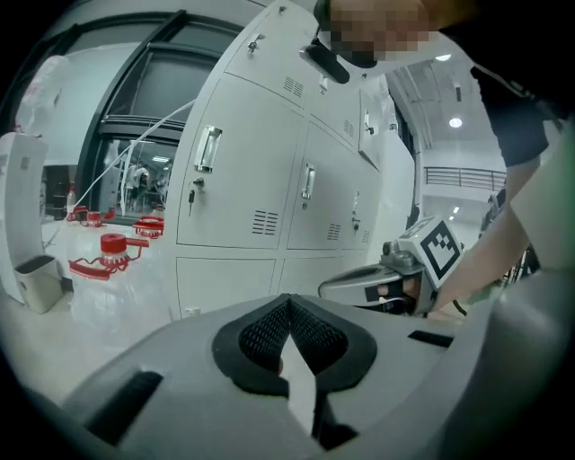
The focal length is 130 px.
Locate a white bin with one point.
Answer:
[36, 279]

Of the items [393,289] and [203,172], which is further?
[203,172]

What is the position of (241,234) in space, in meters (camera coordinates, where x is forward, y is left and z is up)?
(0.330, 0.119, -0.014)

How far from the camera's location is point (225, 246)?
12.35 inches

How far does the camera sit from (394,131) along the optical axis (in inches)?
24.54

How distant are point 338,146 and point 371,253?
0.62 m

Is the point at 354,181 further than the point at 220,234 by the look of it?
Yes

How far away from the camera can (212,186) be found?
0.886 feet

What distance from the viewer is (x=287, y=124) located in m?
0.32

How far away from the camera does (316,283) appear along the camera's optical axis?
1.735 ft

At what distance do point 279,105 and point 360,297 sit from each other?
0.47 metres

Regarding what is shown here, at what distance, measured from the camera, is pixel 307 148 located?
1.218 ft

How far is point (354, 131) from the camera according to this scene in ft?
1.51

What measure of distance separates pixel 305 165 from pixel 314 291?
0.48 metres

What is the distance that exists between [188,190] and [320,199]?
1.225 ft

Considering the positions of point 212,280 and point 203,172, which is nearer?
point 203,172

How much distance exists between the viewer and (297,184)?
0.38m

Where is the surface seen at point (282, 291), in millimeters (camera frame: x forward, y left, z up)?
(442, 21, -215)

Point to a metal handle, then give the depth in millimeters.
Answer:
[207,148], 245 millimeters
